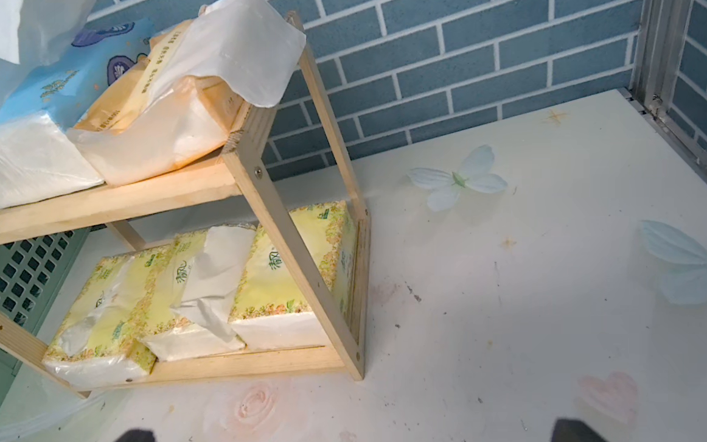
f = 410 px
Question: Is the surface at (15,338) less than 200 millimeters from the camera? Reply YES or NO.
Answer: NO

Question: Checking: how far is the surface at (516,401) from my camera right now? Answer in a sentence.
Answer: It's roughly 318 millimeters from the lens.

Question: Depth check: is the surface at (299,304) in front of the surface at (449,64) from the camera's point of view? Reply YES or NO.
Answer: YES

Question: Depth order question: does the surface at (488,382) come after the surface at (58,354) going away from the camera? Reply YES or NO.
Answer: NO

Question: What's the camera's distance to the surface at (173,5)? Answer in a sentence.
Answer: It's roughly 453 millimeters from the lens.

